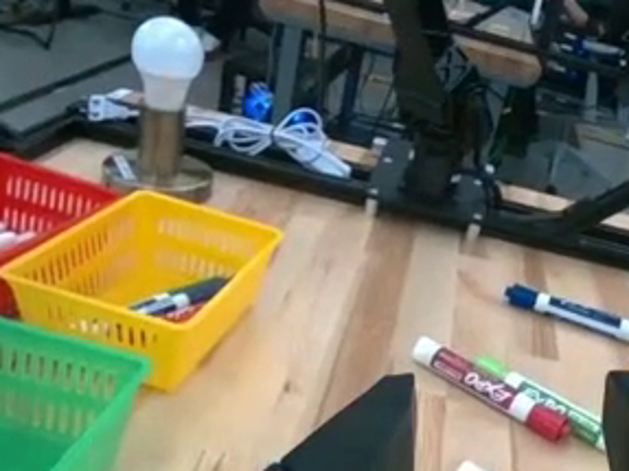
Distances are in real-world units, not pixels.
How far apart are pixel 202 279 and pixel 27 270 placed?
136 mm

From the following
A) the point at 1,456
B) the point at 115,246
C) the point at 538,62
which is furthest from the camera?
the point at 538,62

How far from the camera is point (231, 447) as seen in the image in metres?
0.400

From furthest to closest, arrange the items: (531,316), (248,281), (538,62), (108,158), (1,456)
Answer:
(538,62) > (108,158) > (531,316) > (248,281) > (1,456)

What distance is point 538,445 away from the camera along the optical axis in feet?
1.412

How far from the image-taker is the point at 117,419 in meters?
0.352

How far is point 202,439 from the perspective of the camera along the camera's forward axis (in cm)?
40.5

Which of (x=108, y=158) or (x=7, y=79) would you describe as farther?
(x=7, y=79)

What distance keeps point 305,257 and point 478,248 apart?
186mm

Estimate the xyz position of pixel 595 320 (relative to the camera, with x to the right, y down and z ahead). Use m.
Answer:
(0.237, 0.072, 0.569)

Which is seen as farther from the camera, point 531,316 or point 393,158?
point 393,158

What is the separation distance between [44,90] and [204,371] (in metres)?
3.325

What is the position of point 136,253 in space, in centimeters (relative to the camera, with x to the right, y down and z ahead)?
(-12.6, 1.4, 55.3)

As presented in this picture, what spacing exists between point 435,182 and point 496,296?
161 mm

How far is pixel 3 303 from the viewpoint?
0.449 meters

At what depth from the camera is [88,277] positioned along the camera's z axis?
0.499 meters

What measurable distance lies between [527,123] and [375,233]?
3.028 m

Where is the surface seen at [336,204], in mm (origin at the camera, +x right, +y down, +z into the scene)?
(25, -31, 737)

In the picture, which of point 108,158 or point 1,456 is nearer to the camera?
point 1,456

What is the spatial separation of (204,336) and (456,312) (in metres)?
0.221

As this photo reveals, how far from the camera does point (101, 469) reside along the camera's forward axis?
14.22 inches

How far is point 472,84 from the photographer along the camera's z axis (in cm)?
67.0

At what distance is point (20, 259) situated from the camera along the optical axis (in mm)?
435
